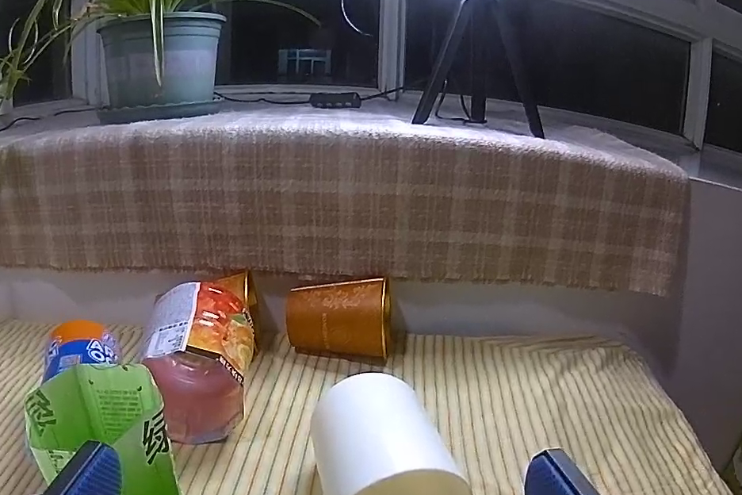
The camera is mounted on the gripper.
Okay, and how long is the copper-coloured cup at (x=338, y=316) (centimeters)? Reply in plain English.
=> The overall length of the copper-coloured cup at (x=338, y=316) works out to 8.9 centimeters.
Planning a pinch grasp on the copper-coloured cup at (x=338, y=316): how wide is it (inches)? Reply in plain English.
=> The width of the copper-coloured cup at (x=338, y=316) is 2.5 inches.
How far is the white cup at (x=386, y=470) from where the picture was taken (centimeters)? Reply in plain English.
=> In camera coordinates, the white cup at (x=386, y=470) has a depth of 21.3 centimeters.
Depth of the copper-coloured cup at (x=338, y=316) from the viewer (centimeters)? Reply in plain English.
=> The copper-coloured cup at (x=338, y=316) sits 40.4 centimeters from the camera.
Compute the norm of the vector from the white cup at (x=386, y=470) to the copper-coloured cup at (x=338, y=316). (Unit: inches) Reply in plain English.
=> Measured point to point, the white cup at (x=386, y=470) and the copper-coloured cup at (x=338, y=316) are 8.0 inches apart.
